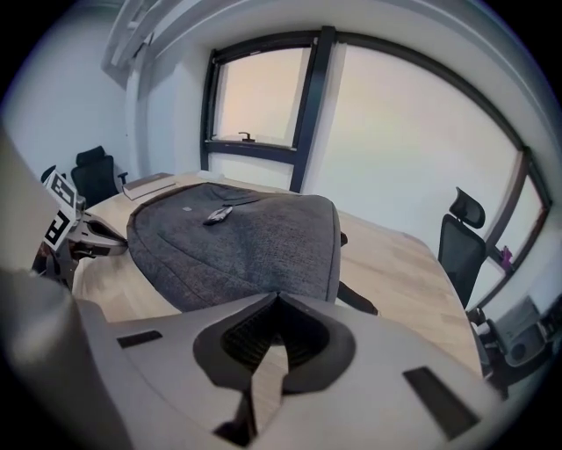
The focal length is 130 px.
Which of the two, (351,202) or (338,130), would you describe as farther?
(351,202)

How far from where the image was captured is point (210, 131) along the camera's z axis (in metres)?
0.89

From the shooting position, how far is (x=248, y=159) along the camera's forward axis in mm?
913

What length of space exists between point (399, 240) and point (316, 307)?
523 mm

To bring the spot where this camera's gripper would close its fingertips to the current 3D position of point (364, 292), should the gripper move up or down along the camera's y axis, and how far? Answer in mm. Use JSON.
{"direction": "down", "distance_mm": 67}

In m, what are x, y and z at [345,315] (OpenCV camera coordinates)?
(0.038, 0.052, 0.065)

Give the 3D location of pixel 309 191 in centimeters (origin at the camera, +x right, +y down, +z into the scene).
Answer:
(19.2, -24.9, 85.9)

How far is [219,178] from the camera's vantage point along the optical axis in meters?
0.60

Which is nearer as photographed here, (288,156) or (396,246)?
(396,246)

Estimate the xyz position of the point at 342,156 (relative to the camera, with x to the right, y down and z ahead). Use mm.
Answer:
(363, -419, 680)

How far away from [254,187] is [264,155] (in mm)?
411

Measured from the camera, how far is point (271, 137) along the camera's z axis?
2.648ft

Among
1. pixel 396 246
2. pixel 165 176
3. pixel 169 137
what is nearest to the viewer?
pixel 396 246

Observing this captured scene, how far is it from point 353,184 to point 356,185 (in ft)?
0.06

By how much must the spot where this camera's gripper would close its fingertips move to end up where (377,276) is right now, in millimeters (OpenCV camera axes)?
(219, 53, 139)

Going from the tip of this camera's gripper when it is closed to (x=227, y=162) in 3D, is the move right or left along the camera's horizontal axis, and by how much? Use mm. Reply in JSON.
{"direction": "left", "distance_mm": 435}

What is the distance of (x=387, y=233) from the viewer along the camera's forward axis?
42.5 cm

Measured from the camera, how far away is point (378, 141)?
21.94 inches

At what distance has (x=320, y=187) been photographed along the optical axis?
32.23 inches

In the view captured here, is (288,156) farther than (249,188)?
Yes

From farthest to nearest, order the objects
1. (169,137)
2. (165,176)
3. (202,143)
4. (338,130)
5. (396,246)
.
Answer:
(202,143) → (169,137) → (338,130) → (165,176) → (396,246)

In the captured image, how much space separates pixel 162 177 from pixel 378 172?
1.12m

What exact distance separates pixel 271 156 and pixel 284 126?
216 mm

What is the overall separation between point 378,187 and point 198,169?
140.4cm

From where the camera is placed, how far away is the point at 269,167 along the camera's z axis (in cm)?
88.5

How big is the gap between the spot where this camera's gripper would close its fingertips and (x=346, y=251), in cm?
25.7

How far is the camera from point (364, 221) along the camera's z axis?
46.6 centimetres
